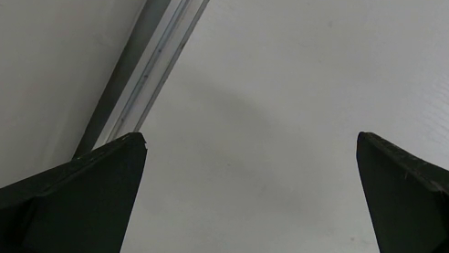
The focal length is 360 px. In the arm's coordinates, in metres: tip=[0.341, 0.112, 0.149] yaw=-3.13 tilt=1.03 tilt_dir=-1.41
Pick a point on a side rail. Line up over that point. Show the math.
Side rail: at (177, 33)
Going straight down, the gripper lands at: (297, 141)
Error right in the image ≈ -0.111 m
Error up in the image ≈ 0.100 m
Image right, in the arm's axes = (cos(yaw), sin(yaw)) = (cos(-3.13), sin(-3.13)) = (-1.000, -0.012)
Image up, in the arm's axes = (-sin(yaw), cos(yaw)) = (0.012, -1.000)
Move = error right × image right + error up × image up = -0.111 × (-1.000, -0.012) + 0.100 × (0.012, -1.000) = (0.112, -0.099) m
Goal = tip + move = (0.341, 0.112) + (0.112, -0.099) = (0.453, 0.013) m
Distance to move = √(0.112² + (-0.099)²) = 0.149 m
Lined up before the move (within 0.02 m)? 0.149 ≥ 0.02, so no
